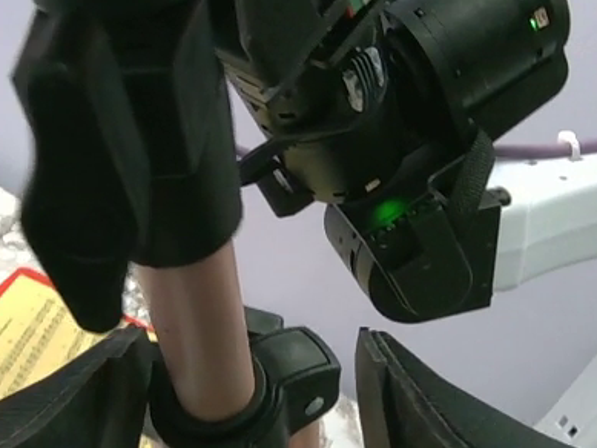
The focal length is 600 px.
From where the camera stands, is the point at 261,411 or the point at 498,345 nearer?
the point at 261,411

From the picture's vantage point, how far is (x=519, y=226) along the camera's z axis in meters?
0.281

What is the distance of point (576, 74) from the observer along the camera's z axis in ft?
2.070

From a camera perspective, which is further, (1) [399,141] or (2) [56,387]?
(1) [399,141]

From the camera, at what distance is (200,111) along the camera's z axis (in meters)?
0.081

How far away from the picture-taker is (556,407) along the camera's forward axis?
0.441m

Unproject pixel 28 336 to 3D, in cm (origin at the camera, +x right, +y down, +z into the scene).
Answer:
(-24.0, 10.0, 51.9)

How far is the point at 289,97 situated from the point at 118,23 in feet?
0.463

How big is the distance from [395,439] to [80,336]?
51.3 centimetres

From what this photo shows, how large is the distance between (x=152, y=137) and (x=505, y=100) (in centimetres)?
21.6

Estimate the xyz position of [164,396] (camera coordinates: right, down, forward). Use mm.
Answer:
(-31, 41, 138)

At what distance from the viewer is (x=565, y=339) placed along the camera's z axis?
0.735 meters

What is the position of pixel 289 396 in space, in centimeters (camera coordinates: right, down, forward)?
(-0.2, 4.4, 15.1)

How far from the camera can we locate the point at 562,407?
1.427ft

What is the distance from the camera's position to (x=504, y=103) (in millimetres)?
262

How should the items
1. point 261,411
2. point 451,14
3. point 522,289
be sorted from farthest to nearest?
point 522,289 > point 451,14 > point 261,411

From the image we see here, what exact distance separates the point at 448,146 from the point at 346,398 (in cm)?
54.0

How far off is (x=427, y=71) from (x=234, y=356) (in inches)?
6.47

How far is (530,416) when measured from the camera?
76.5 cm

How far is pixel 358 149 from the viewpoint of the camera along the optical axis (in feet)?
0.799

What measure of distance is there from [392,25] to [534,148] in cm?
11.2

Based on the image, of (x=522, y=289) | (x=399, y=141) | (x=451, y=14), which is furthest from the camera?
(x=522, y=289)

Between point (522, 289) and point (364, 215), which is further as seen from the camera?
point (522, 289)
